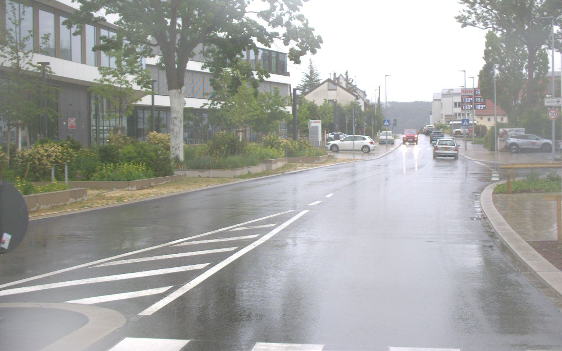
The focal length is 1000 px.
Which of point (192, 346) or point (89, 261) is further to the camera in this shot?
point (89, 261)

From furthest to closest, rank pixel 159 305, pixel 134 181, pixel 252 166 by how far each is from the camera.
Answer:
pixel 252 166 → pixel 134 181 → pixel 159 305

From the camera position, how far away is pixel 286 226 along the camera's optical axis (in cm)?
1648

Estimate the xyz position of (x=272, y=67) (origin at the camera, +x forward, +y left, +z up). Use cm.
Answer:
(4267, 30, 443)

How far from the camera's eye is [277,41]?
40647 millimetres

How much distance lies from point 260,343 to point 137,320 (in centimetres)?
128

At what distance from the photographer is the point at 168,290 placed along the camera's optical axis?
9548mm

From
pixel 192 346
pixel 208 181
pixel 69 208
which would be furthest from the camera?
pixel 208 181

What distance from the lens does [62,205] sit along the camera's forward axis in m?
19.9

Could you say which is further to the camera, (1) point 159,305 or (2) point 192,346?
(1) point 159,305

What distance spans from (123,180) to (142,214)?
169 centimetres

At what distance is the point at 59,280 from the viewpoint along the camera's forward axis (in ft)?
33.3

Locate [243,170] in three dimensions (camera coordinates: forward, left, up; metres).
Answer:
(35.59, 1.25, 0.04)

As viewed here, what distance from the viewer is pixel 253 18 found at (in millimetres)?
41136

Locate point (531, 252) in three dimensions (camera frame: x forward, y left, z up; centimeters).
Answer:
(1306, -329, -104)

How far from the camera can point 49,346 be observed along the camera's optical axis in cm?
703

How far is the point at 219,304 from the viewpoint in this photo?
8.92 metres

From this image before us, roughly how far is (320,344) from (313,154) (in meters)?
47.5

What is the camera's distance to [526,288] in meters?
11.5

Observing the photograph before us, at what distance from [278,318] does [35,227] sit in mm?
2113

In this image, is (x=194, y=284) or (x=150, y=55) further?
(x=150, y=55)

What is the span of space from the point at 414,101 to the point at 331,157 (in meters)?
44.3

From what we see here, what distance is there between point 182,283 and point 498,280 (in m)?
3.83
